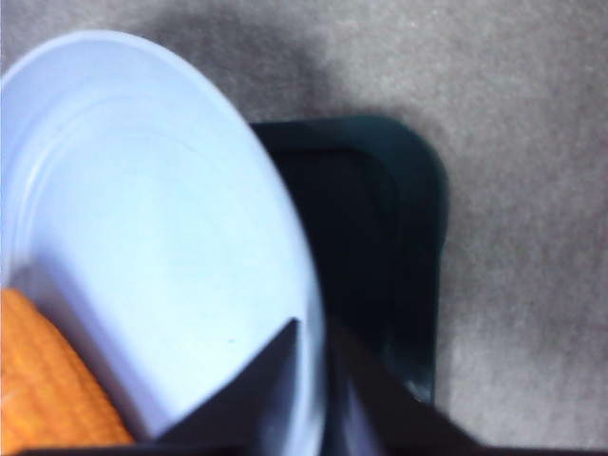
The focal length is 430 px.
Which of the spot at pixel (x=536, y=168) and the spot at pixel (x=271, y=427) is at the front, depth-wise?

the spot at pixel (x=271, y=427)

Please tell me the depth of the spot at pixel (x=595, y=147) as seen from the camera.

about 11.1 cm

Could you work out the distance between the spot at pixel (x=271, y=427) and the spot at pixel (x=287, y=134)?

about 9.3 cm

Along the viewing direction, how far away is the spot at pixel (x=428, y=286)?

about 12.4 cm

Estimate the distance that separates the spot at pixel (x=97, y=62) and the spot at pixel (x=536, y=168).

about 15.3 cm

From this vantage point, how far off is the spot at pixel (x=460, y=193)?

about 12.6 cm

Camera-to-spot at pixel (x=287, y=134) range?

about 14.2 cm

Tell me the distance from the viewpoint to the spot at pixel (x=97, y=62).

about 15.8 cm

